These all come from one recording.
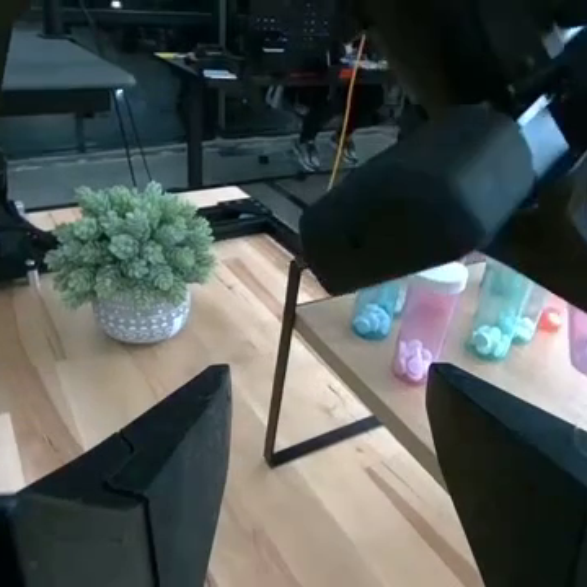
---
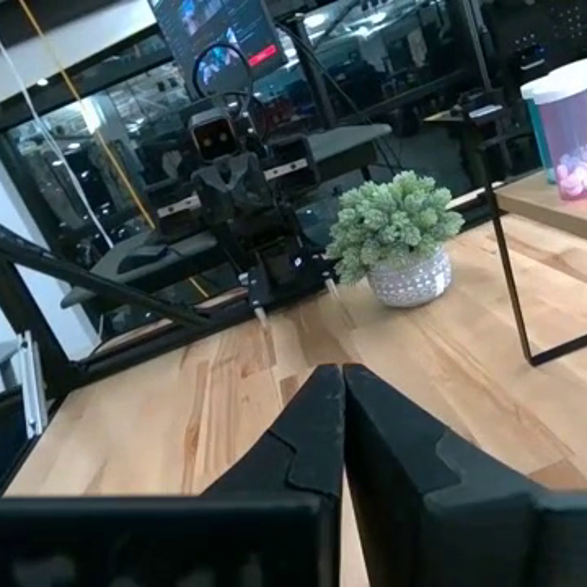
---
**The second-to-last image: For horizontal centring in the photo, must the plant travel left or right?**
Right

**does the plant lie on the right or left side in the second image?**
Right

